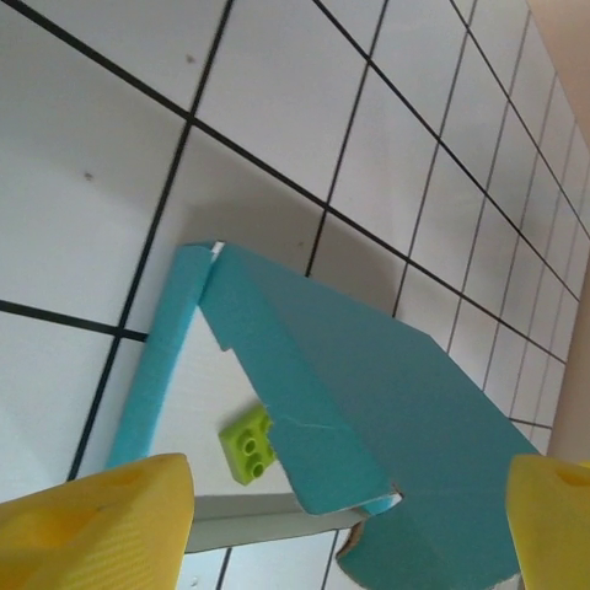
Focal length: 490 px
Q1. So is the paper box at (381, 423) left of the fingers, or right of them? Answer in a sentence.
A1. To grasp the paper box, the jaws have to slide right.

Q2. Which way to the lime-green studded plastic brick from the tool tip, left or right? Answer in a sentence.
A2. With the gripper as reference, the lime-green studded plastic brick sits to the left.

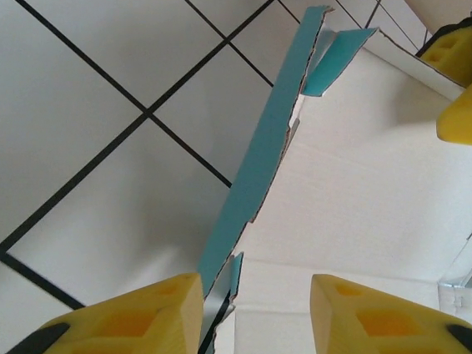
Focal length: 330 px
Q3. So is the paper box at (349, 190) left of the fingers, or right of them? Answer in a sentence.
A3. To grasp the paper box, the jaws have to slide right.

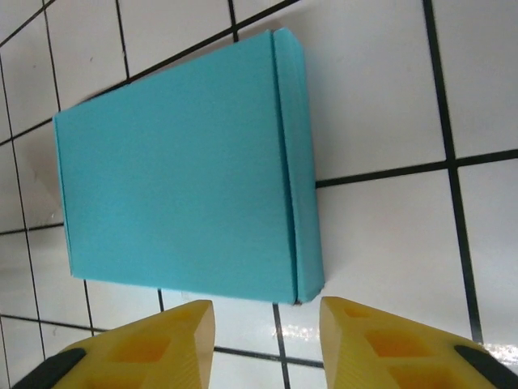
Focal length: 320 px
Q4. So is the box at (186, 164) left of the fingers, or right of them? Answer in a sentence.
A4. To grasp the box, the jaws have to slide left.

